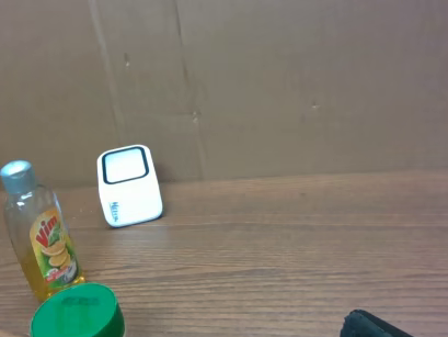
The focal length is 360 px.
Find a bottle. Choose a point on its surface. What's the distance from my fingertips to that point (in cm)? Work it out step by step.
Where the fingertips would meet: at (171, 326), depth: about 9.5 cm
Bottle: at (39, 237), depth: about 36.9 cm
Ahead = object depth - fingertip depth = 36.9 - 9.5 = 27.4 cm
Right of the fingertips: about -13.7 cm
Down from the fingertips: about 0.9 cm
Total distance = sqrt(ahead^2 + right^2 + down^2) = sqrt(27.4^2 + (-13.7)^2 + 0.9^2) = 30.6 cm
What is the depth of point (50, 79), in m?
0.657
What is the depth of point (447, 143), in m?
0.512
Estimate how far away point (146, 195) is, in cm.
53.3
